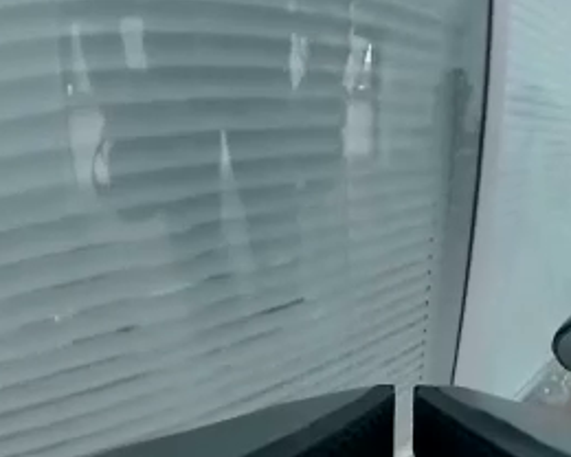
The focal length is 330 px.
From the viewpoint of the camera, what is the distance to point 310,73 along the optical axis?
252 mm

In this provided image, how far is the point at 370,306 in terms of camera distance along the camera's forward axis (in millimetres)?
362

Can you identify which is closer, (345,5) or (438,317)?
(345,5)

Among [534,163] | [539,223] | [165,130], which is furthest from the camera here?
[539,223]

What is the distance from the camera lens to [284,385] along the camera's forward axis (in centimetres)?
34.8

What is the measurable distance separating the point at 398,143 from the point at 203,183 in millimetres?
182

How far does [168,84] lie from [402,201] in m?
0.239

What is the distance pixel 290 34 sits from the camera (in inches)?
9.27

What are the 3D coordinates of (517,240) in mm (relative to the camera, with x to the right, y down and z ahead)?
(369, 21, 446)

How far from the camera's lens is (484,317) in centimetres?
47.0

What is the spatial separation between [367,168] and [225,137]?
0.131 metres

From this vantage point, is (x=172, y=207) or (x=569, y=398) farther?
(x=569, y=398)

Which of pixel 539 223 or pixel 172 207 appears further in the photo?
pixel 539 223

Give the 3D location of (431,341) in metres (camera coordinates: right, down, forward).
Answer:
(0.201, 0.168, 0.432)

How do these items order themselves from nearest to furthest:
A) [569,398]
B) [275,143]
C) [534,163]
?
1. [275,143]
2. [534,163]
3. [569,398]

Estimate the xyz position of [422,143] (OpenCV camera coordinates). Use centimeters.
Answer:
(13.7, -8.9, 31.5)

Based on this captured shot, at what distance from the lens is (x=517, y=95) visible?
1.127 feet

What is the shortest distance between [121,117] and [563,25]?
0.582 metres

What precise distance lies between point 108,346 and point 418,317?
1.131 ft

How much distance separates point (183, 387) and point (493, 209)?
1.384 ft

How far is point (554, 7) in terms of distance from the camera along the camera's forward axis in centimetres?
31.8

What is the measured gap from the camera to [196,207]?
0.254 m

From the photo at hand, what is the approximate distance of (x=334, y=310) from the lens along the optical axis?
0.343 meters
